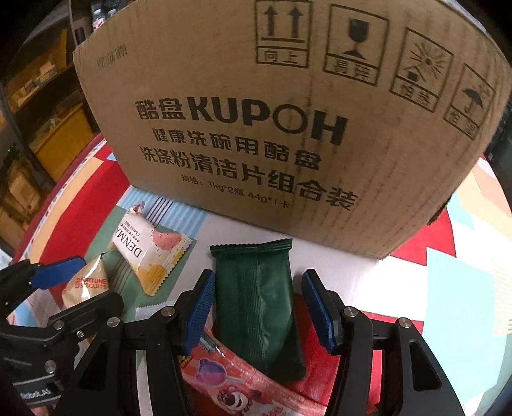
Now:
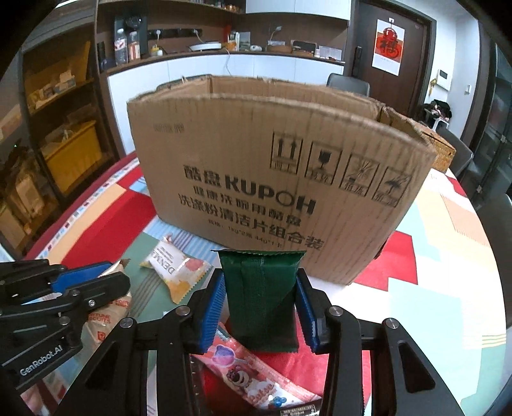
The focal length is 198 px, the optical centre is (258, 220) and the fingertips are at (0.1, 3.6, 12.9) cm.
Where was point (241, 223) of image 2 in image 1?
[224, 173]
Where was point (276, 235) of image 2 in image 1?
[281, 188]
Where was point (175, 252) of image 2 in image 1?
[142, 226]
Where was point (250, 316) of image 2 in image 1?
[246, 324]
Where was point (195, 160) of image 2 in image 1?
[147, 88]
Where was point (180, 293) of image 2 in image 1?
[153, 281]
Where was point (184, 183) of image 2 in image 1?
[142, 128]
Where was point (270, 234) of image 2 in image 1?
[270, 187]
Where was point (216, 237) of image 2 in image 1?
[197, 200]
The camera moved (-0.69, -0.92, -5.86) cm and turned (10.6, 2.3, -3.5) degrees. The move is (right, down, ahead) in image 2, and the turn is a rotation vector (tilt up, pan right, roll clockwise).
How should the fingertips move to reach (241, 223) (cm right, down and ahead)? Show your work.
Same point in image 1: (224, 173)
Lens distortion: small
With the camera's turn undone = (224, 173) rotated by (-10.6, -2.3, 3.5) degrees = (219, 208)
Shift in x = 219 - 241 = -22 px
Pixels from centre = 219 - 258 = -39 px
Depth = (focal length · move right - pixels from centre · move ahead) / shift = (198 · (-0.69) - (-39) · (-5.86)) / (-22) = (-136.62 - 228.54) / (-22) = -365.16 / (-22) = 16.6 cm
Right of the camera = (x - centre x) · depth / focal length = (241 - 258) · 16.6 / 198 = -1.4 cm
Down from the camera = (y - centre y) · depth / focal length = (223 - 220) · 16.6 / 198 = 0.3 cm
From the fingertips = (right, down, depth) - fingertips = (-1.4, 0.3, 16.6) - (0.1, 3.6, 12.9) = (-1.5, -3.3, 3.7) cm
Between the fingers? no
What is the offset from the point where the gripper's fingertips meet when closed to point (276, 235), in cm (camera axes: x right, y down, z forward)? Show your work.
Same point in image 1: (281, 188)
Lens distortion: small
With the camera's turn undone = (281, 188) rotated by (-10.6, -2.3, 3.5) degrees = (274, 226)
Shift in y = 226 - 235 = -9 px, too small to triangulate
Depth ≈ 15.7 cm
Right of the camera = (x - centre x) · depth / focal length = (276 - 258) · 15.7 / 198 = 1.4 cm
Down from the camera = (y - centre y) · depth / focal length = (235 - 220) · 15.7 / 198 = 1.2 cm
From the fingertips = (right, down, depth) - fingertips = (1.4, 1.2, 15.7) - (0.1, 3.6, 12.9) = (1.3, -2.4, 2.8) cm
Between the fingers? no
